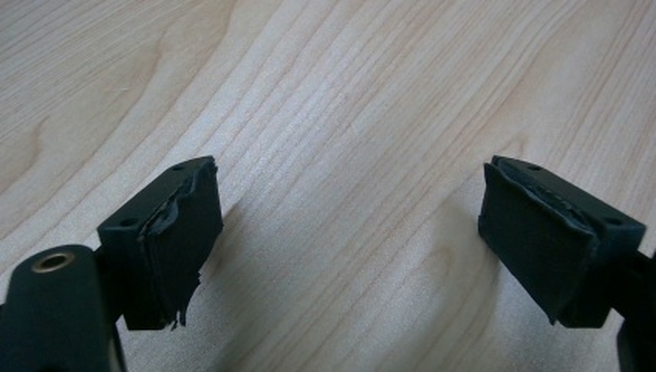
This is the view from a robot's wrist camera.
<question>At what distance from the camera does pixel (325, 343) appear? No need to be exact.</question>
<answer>I'd say 9 centimeters.</answer>
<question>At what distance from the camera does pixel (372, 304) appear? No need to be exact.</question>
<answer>I'd say 9 centimeters.</answer>
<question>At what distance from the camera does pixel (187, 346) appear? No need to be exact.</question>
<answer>I'd say 9 centimeters.</answer>
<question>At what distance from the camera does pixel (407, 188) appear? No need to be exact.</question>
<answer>I'd say 11 centimeters.</answer>
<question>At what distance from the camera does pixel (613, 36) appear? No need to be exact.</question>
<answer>I'd say 13 centimeters.</answer>
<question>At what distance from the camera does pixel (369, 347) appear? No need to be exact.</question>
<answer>I'd say 9 centimeters.</answer>
